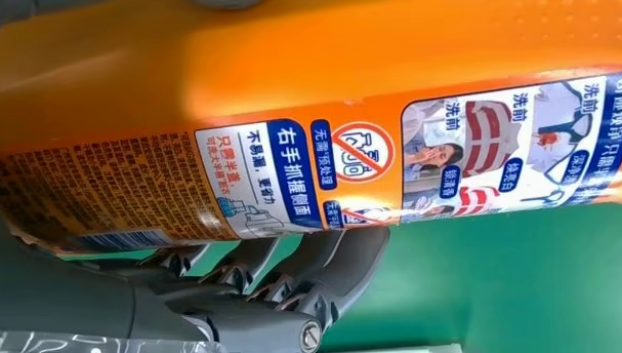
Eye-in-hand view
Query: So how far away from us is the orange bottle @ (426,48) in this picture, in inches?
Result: About 4.1 inches.
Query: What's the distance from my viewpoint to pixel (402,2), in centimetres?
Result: About 10.3 centimetres.
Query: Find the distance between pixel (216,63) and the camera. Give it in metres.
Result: About 0.107 metres.
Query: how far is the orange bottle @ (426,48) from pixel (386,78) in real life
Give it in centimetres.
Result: About 1.1 centimetres.
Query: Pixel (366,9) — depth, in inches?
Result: About 4.1 inches.
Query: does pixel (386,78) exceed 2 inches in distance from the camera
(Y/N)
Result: Y.
